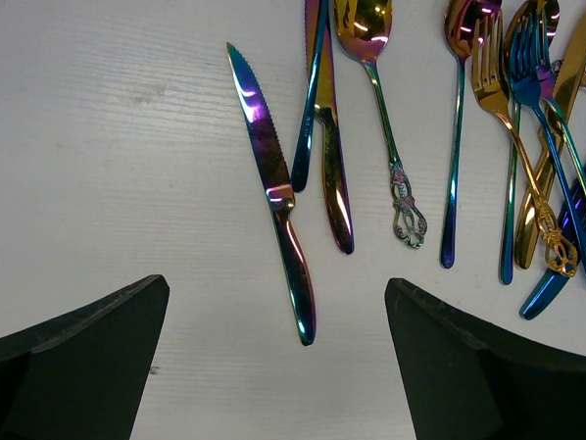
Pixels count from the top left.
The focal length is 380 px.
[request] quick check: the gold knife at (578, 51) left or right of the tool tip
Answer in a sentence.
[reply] For alignment with the gold knife at (578, 51), the direction of travel is right.
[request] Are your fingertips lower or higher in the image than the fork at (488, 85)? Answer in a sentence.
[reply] In the image, the fingertips appear lower than the fork at (488, 85).
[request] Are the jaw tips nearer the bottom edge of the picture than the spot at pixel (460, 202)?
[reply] Yes.
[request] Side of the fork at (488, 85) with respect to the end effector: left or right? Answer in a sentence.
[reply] Relative to the end effector, the fork at (488, 85) falls on the right.
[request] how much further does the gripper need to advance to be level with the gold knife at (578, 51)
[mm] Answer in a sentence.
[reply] Counting only the direction the gripper points, the gold knife at (578, 51) is ahead of the jaw tips by 211 millimetres.
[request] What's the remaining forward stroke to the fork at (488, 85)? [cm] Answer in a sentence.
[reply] The remaining forward travel before the fingers are even with the fork at (488, 85) is 18.3 centimetres.
